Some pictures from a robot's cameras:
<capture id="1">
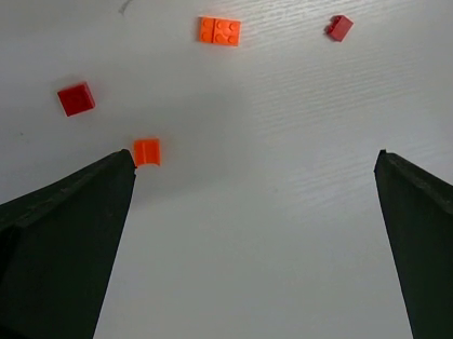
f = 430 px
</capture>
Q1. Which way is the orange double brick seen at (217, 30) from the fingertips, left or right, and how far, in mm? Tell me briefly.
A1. Something like 26 millimeters to the left.

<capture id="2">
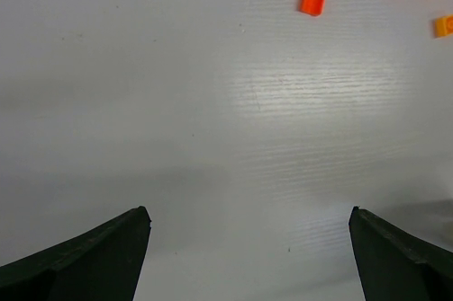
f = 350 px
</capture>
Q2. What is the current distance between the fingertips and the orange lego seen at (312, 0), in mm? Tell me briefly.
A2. 206 millimeters, roughly.

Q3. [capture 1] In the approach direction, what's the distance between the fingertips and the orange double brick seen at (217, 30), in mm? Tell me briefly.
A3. Around 124 millimeters to go.

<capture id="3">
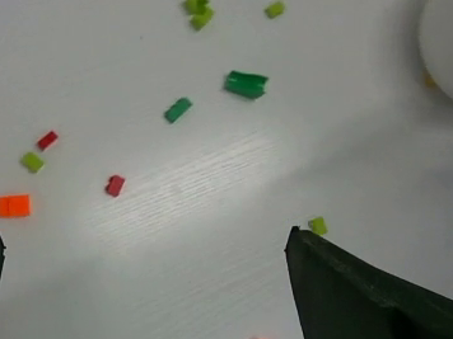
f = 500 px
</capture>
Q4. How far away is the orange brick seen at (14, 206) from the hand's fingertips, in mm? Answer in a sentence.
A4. I'd put it at 263 millimeters.

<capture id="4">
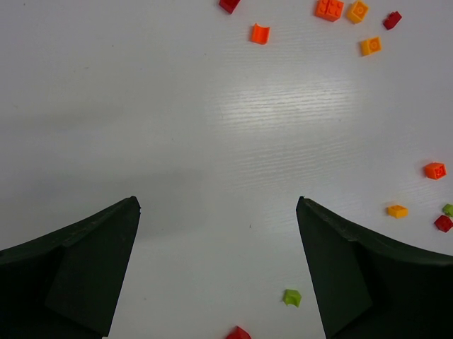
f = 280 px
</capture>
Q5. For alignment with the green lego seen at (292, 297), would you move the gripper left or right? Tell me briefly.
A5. My answer: right.

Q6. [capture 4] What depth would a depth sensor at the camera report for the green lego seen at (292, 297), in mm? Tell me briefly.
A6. Close to 344 millimeters.

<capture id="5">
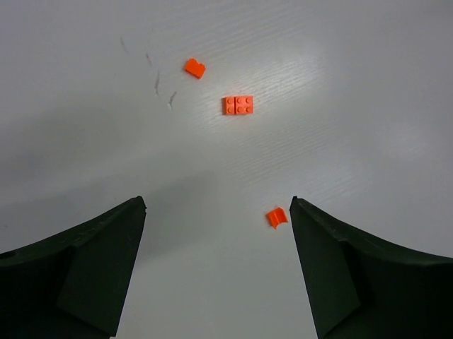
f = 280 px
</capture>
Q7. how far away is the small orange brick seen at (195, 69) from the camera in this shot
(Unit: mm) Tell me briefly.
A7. Maybe 237 millimeters.

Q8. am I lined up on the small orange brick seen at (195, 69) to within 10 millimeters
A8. no

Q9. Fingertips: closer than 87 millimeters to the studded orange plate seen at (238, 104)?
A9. no

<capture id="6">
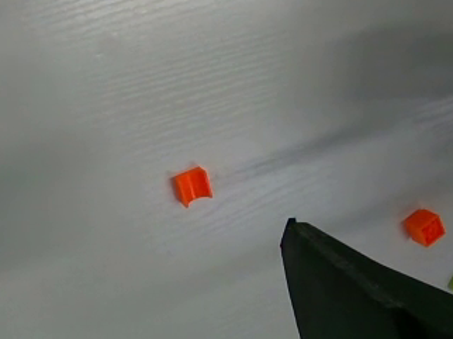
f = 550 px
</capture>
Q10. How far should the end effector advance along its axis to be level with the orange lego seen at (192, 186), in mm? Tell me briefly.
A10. Around 96 millimeters forward.

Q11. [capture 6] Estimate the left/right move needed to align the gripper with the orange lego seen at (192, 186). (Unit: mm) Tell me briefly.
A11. Best guess: 31 millimeters to the right.

